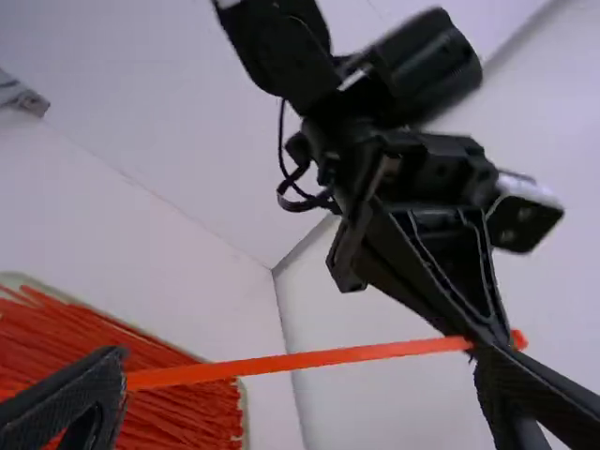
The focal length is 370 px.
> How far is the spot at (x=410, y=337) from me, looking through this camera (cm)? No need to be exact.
about 62 centimeters
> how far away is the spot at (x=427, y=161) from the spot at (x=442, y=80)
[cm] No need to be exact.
about 8 centimeters
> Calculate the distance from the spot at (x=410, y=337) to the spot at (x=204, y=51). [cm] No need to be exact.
about 65 centimeters
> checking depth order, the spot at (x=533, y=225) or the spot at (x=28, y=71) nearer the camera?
the spot at (x=533, y=225)
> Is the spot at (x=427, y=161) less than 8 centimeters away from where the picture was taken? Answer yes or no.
no
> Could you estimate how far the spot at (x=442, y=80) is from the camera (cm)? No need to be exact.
about 23 centimeters
